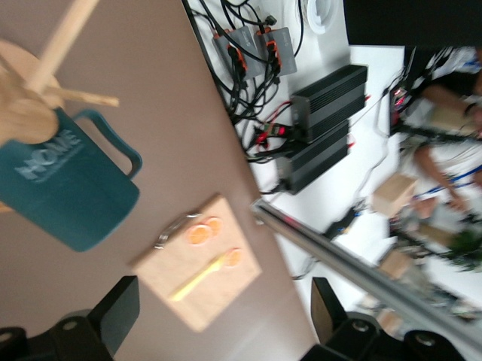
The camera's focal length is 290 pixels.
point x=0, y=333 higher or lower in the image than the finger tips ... Lower
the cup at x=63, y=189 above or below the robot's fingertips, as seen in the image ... Above
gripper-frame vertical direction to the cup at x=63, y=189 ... Up
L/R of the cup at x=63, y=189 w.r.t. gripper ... Left
